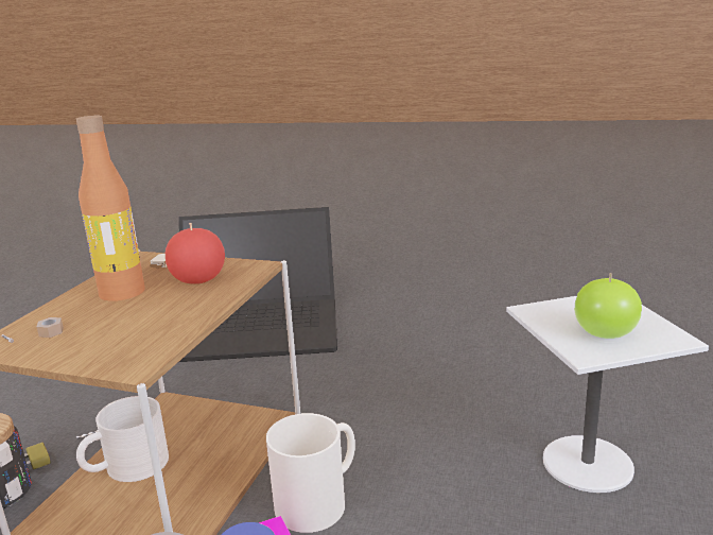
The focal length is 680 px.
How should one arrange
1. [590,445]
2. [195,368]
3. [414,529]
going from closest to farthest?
[414,529] < [590,445] < [195,368]

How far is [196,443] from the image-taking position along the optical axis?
1.00 metres

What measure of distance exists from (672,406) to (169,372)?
840mm

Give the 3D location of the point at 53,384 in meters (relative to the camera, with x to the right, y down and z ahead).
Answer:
(-0.544, 0.211, 1.196)

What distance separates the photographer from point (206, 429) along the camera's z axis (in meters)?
1.03

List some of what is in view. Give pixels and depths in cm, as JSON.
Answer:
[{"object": "bottle", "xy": [107, 218], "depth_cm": 82.8}, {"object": "nut", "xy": [50, 327], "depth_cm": 77.2}, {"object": "plug", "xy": [37, 455], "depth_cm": 97.2}]

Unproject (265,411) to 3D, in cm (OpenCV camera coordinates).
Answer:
(-14.5, 22.9, 107.1)

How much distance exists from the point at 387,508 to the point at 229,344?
0.53m

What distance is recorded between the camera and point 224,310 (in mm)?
823

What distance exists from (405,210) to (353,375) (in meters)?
0.99

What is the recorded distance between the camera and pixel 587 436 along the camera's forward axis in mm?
907

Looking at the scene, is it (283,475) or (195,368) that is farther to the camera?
(195,368)

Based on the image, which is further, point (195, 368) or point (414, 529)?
point (195, 368)

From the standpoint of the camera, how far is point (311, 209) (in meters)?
1.48

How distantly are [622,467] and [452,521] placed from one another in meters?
0.25

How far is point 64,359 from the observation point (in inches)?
28.49

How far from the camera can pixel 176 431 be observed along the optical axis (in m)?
1.03

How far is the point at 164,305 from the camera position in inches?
33.33
